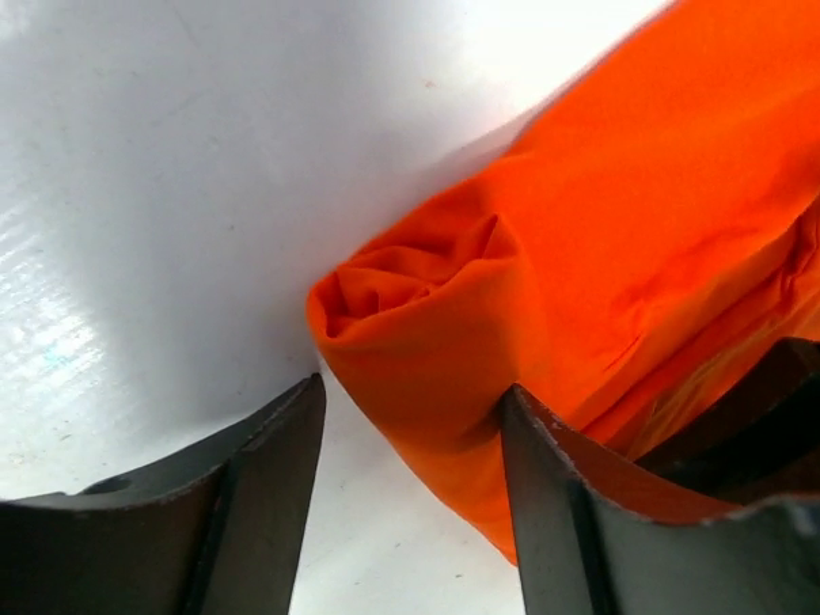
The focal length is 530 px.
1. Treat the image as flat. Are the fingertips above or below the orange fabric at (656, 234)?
below
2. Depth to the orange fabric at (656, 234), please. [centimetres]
17.5
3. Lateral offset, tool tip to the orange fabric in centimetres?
right: 7.9
